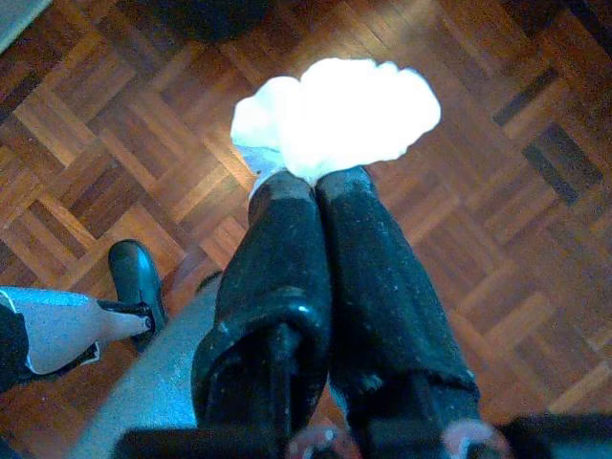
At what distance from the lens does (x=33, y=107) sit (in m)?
0.66

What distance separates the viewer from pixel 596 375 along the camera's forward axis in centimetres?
67.5

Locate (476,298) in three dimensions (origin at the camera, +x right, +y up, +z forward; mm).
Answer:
(309, -126, 675)

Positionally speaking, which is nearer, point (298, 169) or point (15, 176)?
point (298, 169)

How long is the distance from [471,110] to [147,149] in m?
0.56

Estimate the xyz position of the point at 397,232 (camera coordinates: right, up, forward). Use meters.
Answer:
(0.016, -0.001, 0.064)

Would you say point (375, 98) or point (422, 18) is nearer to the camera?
point (375, 98)

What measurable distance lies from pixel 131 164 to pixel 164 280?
8.30 inches

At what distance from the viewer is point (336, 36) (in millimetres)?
627

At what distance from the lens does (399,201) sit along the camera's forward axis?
2.190 ft

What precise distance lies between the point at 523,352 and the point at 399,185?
37.1cm

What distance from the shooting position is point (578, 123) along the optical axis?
0.64 m

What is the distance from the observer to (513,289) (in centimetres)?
67.0

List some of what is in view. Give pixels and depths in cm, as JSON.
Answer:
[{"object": "crumpled white tissue", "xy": [335, 117], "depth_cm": 8.1}, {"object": "parquet floor", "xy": [497, 220], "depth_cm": 66.2}]

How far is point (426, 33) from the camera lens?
626 mm

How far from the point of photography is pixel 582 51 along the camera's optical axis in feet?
2.04

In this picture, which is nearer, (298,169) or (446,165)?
(298,169)

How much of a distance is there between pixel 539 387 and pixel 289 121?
0.80 metres
